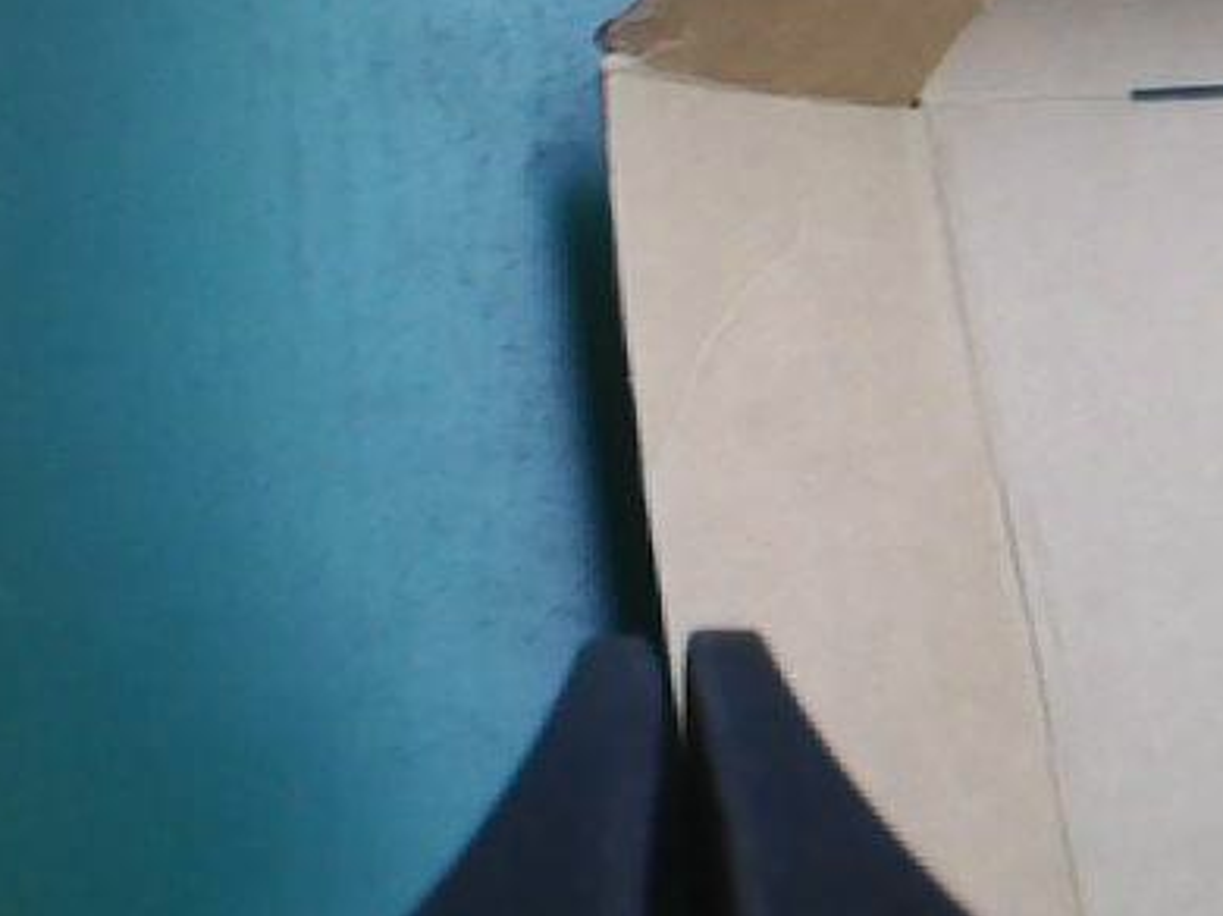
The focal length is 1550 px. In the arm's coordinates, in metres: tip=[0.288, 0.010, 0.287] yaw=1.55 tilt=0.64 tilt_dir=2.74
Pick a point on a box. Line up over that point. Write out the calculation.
Box: pixel (1155, 356)
Where the gripper would land: (394, 731)
Error right in the image ≈ 0.193 m
Error up in the image ≈ 0.087 m
Image right, in the arm's axes = (cos(yaw), sin(yaw)) = (cos(1.55), sin(1.55)) = (0.021, 1.000)
Image up, in the arm's axes = (-sin(yaw), cos(yaw)) = (-1.000, 0.021)
Move = error right * image right + error up * image up = 0.193 * (0.021, 1.000) + 0.087 * (-1.000, 0.021) = (-0.083, 0.195) m
Target = tip + move = (0.288, 0.010) + (-0.083, 0.195) = (0.205, 0.205) m
Distance to move = sqrt((-0.083)^2 + 0.195^2) = 0.212 m
Already lined up (within 0.02 m)? 0.212 >= 0.02, so no
